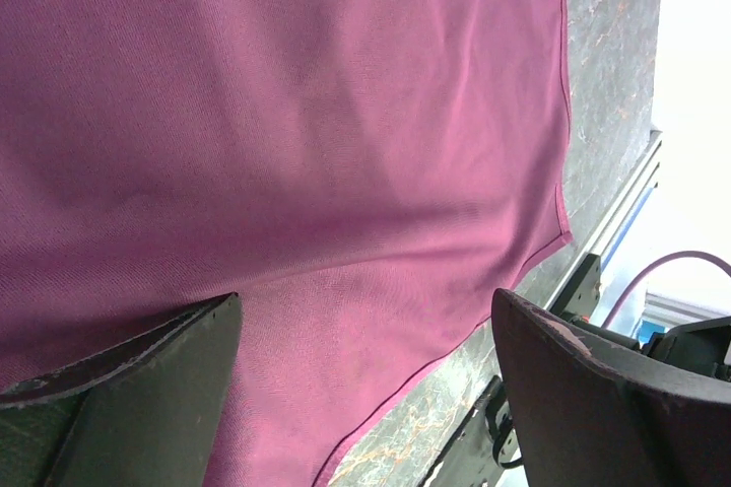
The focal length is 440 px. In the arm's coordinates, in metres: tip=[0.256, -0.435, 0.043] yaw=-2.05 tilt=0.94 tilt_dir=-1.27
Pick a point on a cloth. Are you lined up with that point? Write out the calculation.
Cloth: at (293, 152)
Where the gripper would land, going straight down: (309, 278)
Error right in the picture ≈ -0.006 m
Error up in the picture ≈ 0.048 m
Picture right, in the arm's axes = (cos(yaw), sin(yaw)) = (cos(-2.05), sin(-2.05)) = (-0.461, -0.887)
Picture up, in the arm's axes = (-sin(yaw), cos(yaw)) = (0.887, -0.461)
Move = error right · picture right + error up · picture up = -0.006 · (-0.461, -0.887) + 0.048 · (0.887, -0.461) = (0.045, -0.017) m
New position = tip + move = (0.256, -0.435) + (0.045, -0.017) = (0.301, -0.452) m
Distance to move = √(0.045² + (-0.017)²) = 0.048 m
Lined up (within 0.02 m)? 0.048 ≥ 0.02, so no
